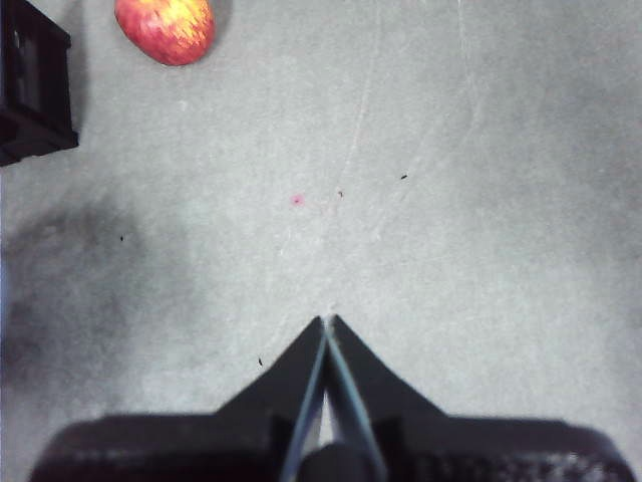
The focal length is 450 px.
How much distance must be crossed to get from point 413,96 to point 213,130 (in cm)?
17.4

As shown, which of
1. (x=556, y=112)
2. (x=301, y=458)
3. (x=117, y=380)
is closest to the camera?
(x=301, y=458)

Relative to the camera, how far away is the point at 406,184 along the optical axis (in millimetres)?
359

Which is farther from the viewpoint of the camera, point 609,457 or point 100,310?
point 100,310

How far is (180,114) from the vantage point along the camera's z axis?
1.326ft

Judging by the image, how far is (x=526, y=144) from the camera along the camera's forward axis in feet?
1.14

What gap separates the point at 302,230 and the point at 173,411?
176 mm

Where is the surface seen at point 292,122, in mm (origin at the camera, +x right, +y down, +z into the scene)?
(-31, -100, 385)

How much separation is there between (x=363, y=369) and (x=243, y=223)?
0.29 metres

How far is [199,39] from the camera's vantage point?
377 mm

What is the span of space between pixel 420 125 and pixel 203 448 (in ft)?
1.13

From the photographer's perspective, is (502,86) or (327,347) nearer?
(327,347)

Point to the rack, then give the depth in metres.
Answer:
(30, 90), 0.374 metres

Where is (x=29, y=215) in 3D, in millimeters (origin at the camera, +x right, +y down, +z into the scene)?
(-272, -22, 413)

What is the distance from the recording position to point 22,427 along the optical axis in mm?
377

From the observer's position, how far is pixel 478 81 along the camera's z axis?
363mm

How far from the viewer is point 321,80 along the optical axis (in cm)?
38.7

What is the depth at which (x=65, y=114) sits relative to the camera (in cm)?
41.5

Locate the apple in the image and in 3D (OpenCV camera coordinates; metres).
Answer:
[166, 28], at (-0.127, -0.164, 0.354)
